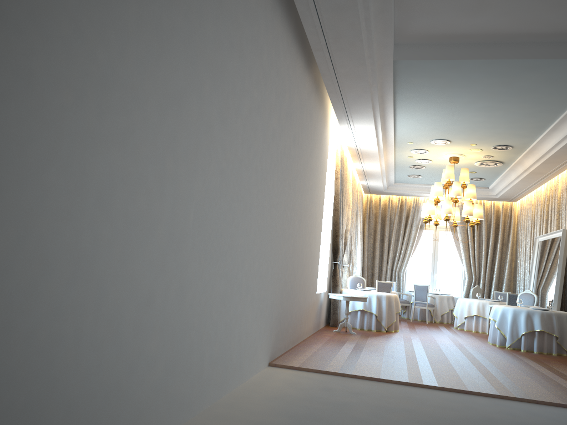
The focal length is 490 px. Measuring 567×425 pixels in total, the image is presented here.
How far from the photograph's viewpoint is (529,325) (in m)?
9.78

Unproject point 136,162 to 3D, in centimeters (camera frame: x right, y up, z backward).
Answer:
(-84, 29, -280)

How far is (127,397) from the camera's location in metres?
2.87

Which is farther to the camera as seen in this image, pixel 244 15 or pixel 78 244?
pixel 244 15

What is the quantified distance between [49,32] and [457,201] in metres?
10.7

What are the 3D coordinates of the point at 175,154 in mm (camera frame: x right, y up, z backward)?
(-719, 384, -3263)

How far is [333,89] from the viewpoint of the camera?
7.78m

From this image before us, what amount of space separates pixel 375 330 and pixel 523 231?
24.3 feet

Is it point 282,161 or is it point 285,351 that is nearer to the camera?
point 282,161

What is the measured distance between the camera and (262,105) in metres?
5.17

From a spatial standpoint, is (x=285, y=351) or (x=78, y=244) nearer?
(x=78, y=244)

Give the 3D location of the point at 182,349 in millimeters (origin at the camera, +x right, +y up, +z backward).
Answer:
(-736, -994, -3575)

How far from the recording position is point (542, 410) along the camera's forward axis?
517 cm

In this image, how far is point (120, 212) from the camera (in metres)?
2.67

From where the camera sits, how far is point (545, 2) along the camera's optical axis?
5778 mm

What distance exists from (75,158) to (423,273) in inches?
883

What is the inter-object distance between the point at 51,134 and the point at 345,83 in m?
5.94

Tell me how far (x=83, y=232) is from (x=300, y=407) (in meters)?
2.87

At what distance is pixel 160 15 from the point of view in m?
2.96

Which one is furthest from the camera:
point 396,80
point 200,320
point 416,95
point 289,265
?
point 416,95

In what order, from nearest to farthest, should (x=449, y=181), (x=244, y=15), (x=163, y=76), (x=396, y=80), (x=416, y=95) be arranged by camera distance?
(x=163, y=76) → (x=244, y=15) → (x=396, y=80) → (x=416, y=95) → (x=449, y=181)

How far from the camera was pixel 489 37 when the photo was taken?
6.70 meters

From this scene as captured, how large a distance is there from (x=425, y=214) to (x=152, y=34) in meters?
10.00
